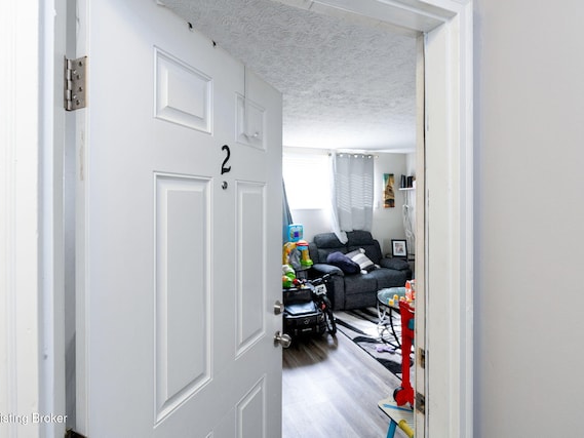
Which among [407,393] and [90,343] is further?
[407,393]

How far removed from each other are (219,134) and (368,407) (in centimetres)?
236

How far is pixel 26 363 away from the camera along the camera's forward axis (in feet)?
1.59

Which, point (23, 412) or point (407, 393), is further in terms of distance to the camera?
point (407, 393)

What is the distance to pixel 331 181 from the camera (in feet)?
17.0

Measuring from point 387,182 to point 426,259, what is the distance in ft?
16.6

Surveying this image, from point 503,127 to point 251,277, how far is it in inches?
33.9

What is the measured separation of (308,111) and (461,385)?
2718 millimetres

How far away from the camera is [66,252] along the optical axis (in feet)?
1.91

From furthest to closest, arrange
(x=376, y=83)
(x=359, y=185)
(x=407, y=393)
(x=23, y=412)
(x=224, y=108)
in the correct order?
(x=359, y=185) → (x=376, y=83) → (x=407, y=393) → (x=224, y=108) → (x=23, y=412)

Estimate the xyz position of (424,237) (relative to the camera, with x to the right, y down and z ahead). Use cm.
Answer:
(36, 5, 86)

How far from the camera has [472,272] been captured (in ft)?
2.61

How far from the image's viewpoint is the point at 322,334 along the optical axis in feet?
11.8

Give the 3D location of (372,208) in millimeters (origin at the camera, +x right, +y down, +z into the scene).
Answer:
(1417, -183, 5509)

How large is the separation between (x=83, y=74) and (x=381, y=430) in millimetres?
2536

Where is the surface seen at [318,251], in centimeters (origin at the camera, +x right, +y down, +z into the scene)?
(42, 52, 487)

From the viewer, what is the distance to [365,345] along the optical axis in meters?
3.36

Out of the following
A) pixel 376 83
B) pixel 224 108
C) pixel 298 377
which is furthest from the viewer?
pixel 298 377

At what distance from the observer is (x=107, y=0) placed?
58 centimetres

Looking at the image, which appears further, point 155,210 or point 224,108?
point 224,108

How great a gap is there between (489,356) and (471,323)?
0.09m

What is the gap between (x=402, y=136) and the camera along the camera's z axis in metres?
4.25

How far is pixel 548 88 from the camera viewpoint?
0.65 meters
